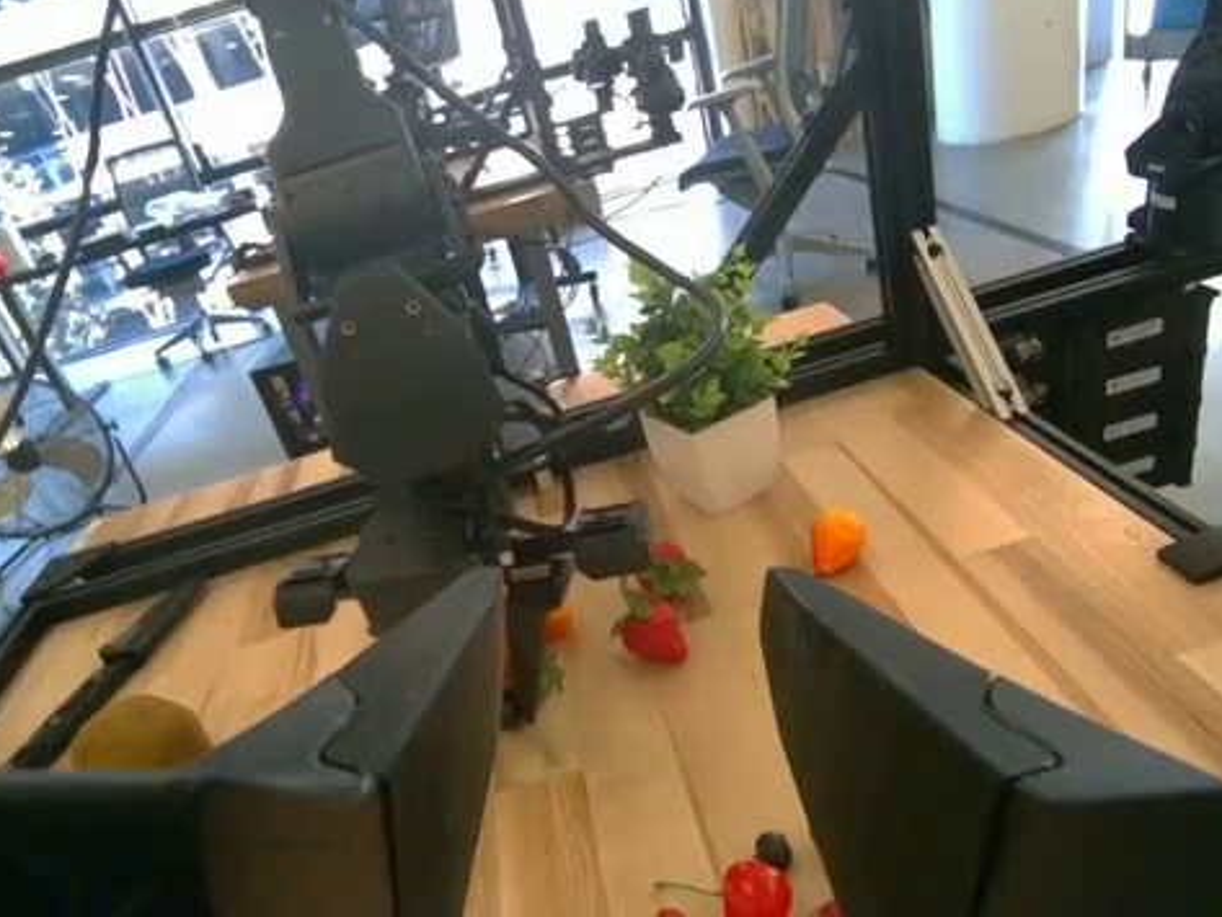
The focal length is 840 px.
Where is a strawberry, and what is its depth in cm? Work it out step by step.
Position in the image: (649, 631)
Edge pixels: (621, 620), (683, 638)
Apparent size = √((683 − 621)² + (638 − 620)²) = 65 px
Real size ≈ 3.3 cm
Depth = focal length × real size ÷ apparent size = 840 × 3.3 ÷ 65 = 42.6 cm
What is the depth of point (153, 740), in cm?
43.1
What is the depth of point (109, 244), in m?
3.822
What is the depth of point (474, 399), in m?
0.294
